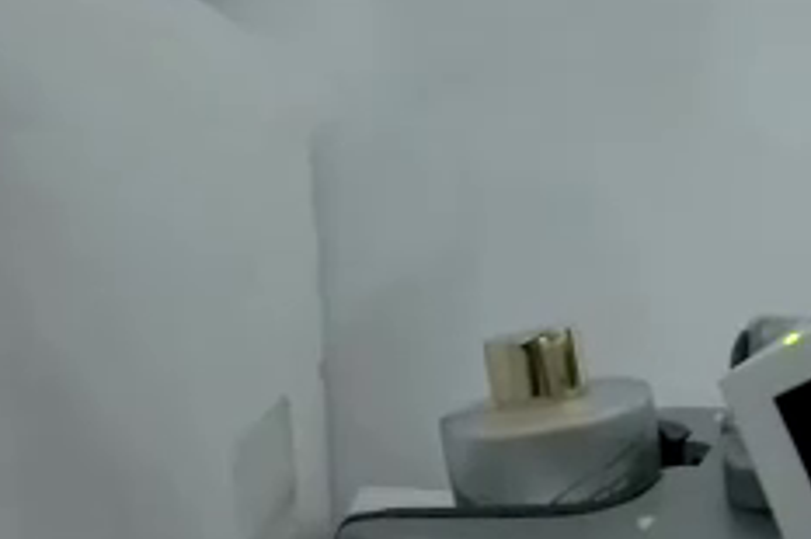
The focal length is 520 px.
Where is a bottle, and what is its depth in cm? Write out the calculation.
Position in the image: (544, 422)
Edge pixels: (443, 419), (656, 419)
Size in the image = 656 - 443 = 213 px
Physical size: about 6.1 cm
Depth = focal length * physical size / size in the image = 520 * 6.1 / 213 = 14.9 cm
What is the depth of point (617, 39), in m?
0.228
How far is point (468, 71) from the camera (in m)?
0.243
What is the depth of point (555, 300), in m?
0.264
